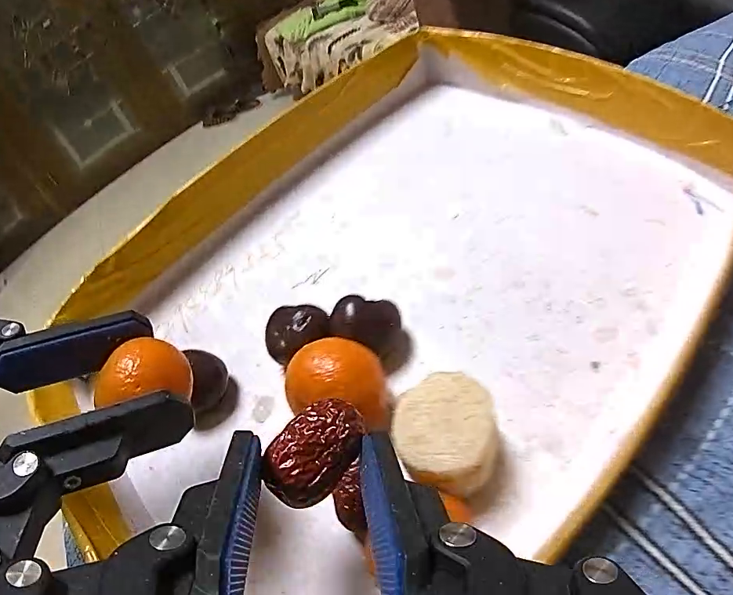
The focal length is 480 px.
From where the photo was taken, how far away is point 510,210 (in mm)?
220

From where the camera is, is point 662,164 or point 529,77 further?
point 529,77

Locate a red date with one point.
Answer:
[310, 449]

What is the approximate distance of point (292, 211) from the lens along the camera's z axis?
0.853 ft

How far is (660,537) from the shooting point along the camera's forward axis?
4.69 inches

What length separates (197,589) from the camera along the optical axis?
6.2 cm

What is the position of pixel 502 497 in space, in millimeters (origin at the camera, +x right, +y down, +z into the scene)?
(45, 63, 140)

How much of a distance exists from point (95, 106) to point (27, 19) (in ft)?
2.248

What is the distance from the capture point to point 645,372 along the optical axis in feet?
0.496

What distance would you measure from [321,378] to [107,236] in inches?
91.81

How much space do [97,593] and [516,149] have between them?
25.9 cm

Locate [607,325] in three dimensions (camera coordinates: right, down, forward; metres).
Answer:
(0.093, 0.010, 0.169)

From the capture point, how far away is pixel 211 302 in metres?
0.233

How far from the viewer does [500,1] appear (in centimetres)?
104.7

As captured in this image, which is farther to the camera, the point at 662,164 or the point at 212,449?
the point at 662,164

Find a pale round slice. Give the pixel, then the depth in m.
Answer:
[446,434], 0.132 m

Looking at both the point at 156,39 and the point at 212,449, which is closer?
the point at 212,449

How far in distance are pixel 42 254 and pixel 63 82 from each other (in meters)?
0.991

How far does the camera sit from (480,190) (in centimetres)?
23.3
